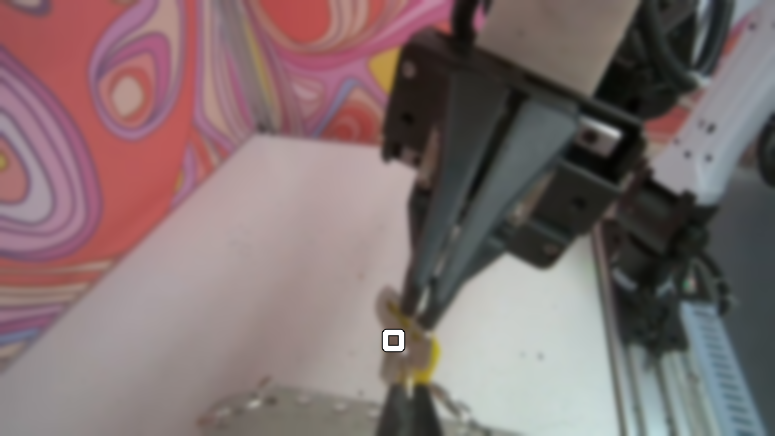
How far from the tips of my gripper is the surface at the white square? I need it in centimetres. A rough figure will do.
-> 2 cm.
